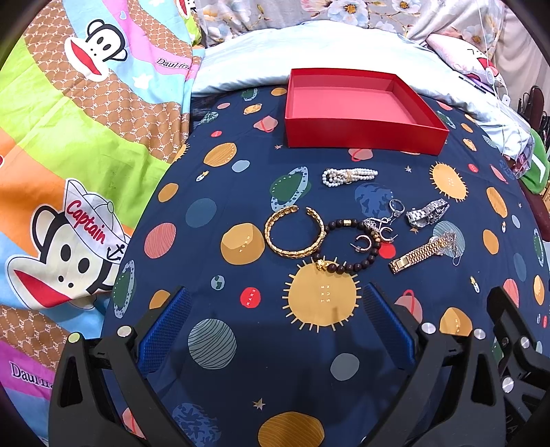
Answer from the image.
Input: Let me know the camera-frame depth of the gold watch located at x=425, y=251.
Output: 17.6 cm.
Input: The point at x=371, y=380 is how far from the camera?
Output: 12.6 cm.
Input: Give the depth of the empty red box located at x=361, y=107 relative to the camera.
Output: 32.9 cm.
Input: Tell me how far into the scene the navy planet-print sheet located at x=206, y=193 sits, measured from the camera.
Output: 25.9 cm.
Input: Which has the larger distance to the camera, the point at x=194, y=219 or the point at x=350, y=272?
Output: The point at x=194, y=219.
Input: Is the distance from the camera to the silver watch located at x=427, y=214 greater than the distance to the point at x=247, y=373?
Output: Yes.
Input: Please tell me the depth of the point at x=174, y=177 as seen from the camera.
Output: 28.9 cm.
